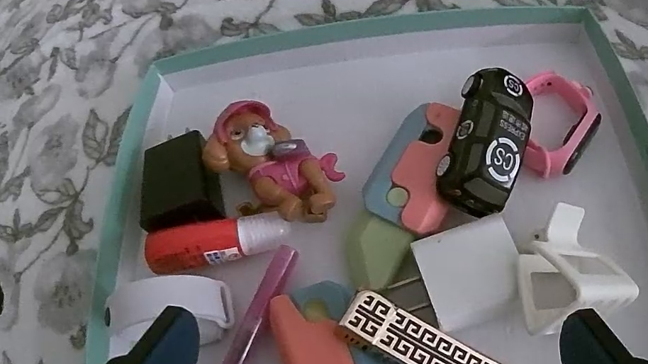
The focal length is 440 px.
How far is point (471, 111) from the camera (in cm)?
19.6
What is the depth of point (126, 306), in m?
0.166
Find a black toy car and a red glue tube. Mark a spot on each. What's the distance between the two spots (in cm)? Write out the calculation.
Black toy car: pixel (487, 141), depth: about 18.2 cm
Red glue tube: pixel (209, 243), depth: about 19.7 cm
Offset in the image plane: about 13.6 cm
Depth offset = 19.7 - 18.2 = 1.5 cm
Straight-line distance = sqrt(offset in the image plane^2 + depth offset^2) = sqrt(13.6^2 + 1.5^2) = 13.7 cm
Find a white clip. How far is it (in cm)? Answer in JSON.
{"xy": [571, 286], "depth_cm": 15.2}
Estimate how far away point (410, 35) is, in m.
0.260
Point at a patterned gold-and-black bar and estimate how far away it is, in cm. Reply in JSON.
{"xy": [432, 353], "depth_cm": 16.1}
